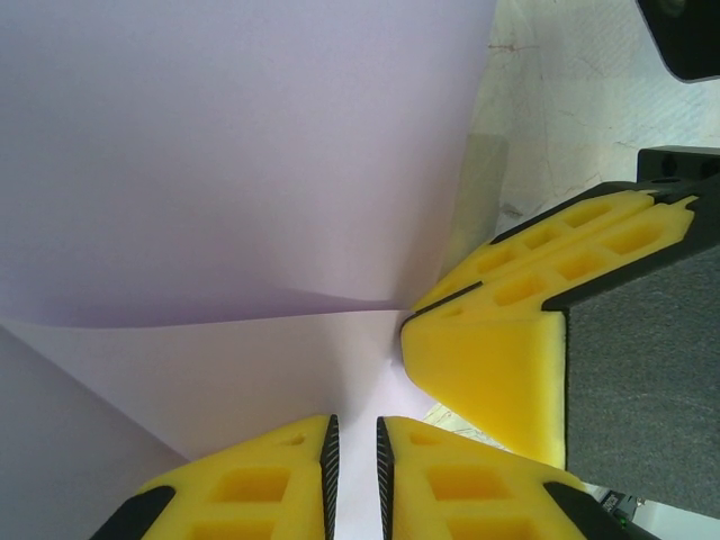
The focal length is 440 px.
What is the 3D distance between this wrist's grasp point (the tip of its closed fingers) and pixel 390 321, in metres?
0.029

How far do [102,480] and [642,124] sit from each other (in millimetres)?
227

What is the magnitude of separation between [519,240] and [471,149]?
26 millimetres

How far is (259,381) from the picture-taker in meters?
0.087

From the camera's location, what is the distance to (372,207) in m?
0.095

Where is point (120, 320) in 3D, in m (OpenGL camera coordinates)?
(-0.035, -0.007, -0.066)

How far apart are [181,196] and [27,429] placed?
0.039m

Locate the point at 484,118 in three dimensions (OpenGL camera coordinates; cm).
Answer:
(3.4, 3.9, -11.3)

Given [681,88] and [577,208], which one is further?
[681,88]

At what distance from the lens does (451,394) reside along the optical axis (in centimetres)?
9.8

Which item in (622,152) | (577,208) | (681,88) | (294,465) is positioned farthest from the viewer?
(681,88)

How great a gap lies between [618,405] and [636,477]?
16 millimetres

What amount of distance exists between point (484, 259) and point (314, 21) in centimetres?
7.0

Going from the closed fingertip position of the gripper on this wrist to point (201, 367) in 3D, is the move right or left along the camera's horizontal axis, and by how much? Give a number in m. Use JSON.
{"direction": "left", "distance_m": 0.027}

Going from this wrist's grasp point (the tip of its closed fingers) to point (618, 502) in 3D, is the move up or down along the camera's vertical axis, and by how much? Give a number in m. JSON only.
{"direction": "down", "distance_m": 0.158}

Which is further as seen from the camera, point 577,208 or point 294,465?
point 577,208

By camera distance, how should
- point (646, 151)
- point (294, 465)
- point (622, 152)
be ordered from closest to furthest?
point (294, 465) → point (646, 151) → point (622, 152)

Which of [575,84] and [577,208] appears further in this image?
[575,84]

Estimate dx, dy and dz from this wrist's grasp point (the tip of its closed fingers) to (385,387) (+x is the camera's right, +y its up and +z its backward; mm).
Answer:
(7, 5, -22)

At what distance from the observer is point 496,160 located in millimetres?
122

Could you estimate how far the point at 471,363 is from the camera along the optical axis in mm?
90

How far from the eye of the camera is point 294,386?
0.093 metres

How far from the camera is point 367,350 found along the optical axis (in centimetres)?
10.6

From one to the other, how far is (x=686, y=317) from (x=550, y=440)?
0.104 feet

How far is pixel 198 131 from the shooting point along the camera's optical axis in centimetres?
6.6

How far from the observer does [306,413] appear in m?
0.098

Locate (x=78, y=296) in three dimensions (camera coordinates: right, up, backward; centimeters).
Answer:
(-3.9, -0.3, -6.1)
